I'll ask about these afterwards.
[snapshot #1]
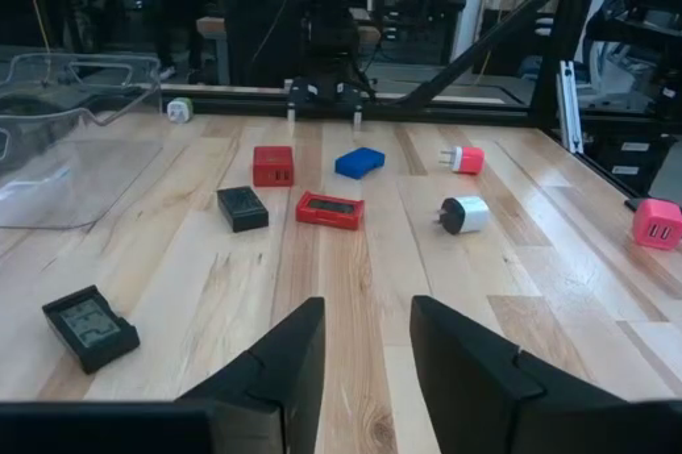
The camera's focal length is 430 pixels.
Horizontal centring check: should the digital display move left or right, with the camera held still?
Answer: right
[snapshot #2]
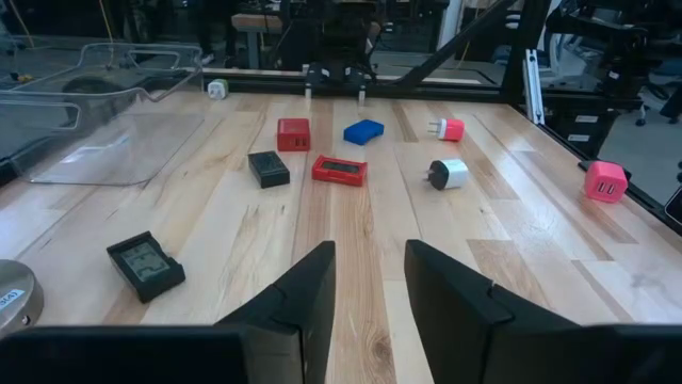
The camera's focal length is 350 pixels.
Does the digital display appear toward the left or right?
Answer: left
